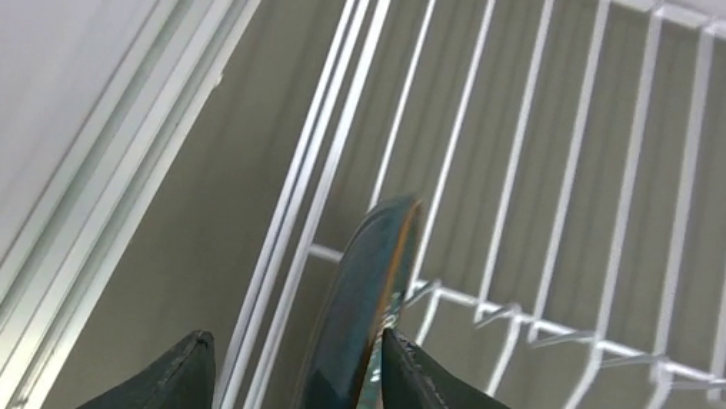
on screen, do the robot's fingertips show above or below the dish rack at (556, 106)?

In the picture, the robot's fingertips are below the dish rack at (556, 106).

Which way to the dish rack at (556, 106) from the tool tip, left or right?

In the photo, the dish rack at (556, 106) is found to the right of the gripper.

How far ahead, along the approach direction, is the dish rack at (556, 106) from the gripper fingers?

The fingertips would draw level with the dish rack at (556, 106) after a forward move of 18cm.

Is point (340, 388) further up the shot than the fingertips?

No.

